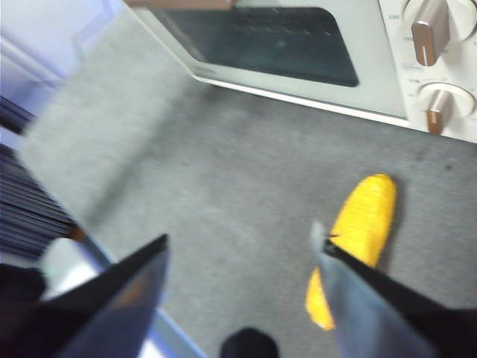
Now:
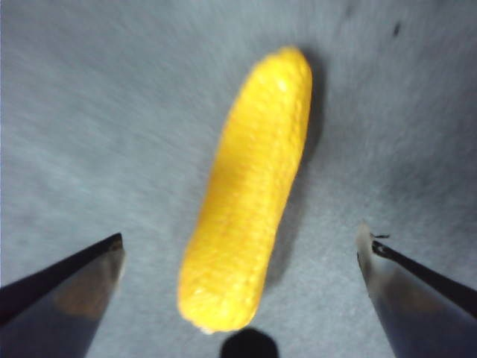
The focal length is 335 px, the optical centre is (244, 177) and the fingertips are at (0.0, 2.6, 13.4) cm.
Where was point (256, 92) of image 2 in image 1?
[360, 191]
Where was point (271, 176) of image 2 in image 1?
[366, 232]
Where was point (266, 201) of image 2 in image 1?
[362, 245]
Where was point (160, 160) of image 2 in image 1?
[302, 231]
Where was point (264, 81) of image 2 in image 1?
[365, 186]
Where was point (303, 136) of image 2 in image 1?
[387, 216]
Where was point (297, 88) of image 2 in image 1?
[384, 190]
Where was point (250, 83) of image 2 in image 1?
[357, 188]
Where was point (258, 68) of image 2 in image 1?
[363, 181]
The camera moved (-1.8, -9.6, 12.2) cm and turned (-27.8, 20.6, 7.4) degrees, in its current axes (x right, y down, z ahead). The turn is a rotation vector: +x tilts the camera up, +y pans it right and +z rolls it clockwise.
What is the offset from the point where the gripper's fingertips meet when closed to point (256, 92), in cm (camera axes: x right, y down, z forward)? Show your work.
Same point in image 1: (360, 191)
Lens distortion: small
Corrected for the turn = (360, 191) rotated by (27.8, -20.6, -7.4) degrees = (228, 12)
Parallax in y = 12 - 92 = -80 px
Pixels from centre = 12 - 177 = -165 px
Depth = (focal length · move down - pixels from centre · move ahead) / parallax = (335 · (-9.6) - (-165) · 12.2) / (-80) = (-3216 - (-2013)) / (-80) = -1203 / (-80) = 15.0 cm
Right of the camera = (x - centre x) · depth / focal length = (256 - 244) · 15.0 / 335 = 0.5 cm
Down from the camera = (y - centre y) · depth / focal length = (92 - 177) · 15.0 / 335 = -3.8 cm
From the fingertips = (right, down, depth) - fingertips = (0.5, -3.8, 15.0) - (0.0, 2.6, 13.4) = (0.5, -6.4, 1.6) cm
Between the fingers? no
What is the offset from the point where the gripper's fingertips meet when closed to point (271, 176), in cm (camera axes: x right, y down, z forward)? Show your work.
Same point in image 1: (366, 232)
Lens distortion: small
Corrected for the turn = (366, 232) rotated by (27.8, -20.6, -7.4) degrees = (236, 57)
Parallax in y = 57 - 176 = -119 px
Pixels from centre = 57 - 177 = -120 px
Depth = (focal length · move down - pixels from centre · move ahead) / parallax = (335 · (-9.6) - (-120) · 12.2) / (-119) = (-3216 - (-1464)) / (-119) = -1752 / (-119) = 14.7 cm
Right of the camera = (x - centre x) · depth / focal length = (271 - 244) · 14.7 / 335 = 1.2 cm
Down from the camera = (y - centre y) · depth / focal length = (176 - 177) · 14.7 / 335 = 0.0 cm
From the fingertips = (right, down, depth) - fingertips = (1.2, 0.0, 14.7) - (0.0, 2.6, 13.4) = (1.2, -2.6, 1.3) cm
Between the fingers? no
